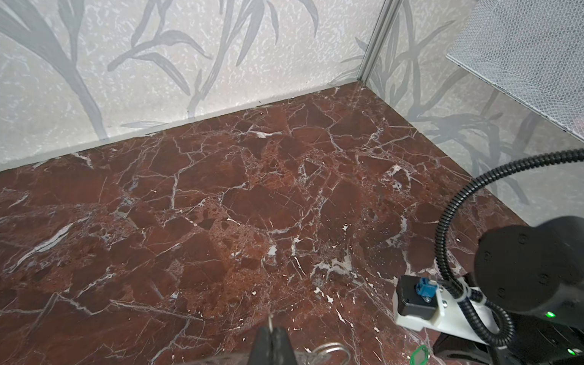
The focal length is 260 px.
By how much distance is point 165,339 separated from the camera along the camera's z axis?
13.40 inches

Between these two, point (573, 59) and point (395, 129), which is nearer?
point (573, 59)

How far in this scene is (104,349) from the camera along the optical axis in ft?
1.04

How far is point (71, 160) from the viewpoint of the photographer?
0.49m

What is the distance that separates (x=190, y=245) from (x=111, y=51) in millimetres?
376

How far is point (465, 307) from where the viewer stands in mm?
242

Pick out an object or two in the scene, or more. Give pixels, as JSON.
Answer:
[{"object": "metal split ring", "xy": [327, 359]}]

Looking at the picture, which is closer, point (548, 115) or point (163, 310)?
point (163, 310)

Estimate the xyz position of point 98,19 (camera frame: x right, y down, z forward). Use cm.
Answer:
(-33.8, -26.3, 43.4)

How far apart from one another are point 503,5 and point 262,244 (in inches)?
26.58

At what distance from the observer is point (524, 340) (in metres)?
0.23

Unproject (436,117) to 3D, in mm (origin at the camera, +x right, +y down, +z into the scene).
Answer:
(416, -175, 791)

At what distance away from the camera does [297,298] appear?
414mm

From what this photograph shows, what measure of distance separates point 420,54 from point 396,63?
0.07 metres

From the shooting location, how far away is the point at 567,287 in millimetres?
163

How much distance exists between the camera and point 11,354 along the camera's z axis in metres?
0.29

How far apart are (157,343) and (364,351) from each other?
1.002 ft

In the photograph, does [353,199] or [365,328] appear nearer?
[365,328]
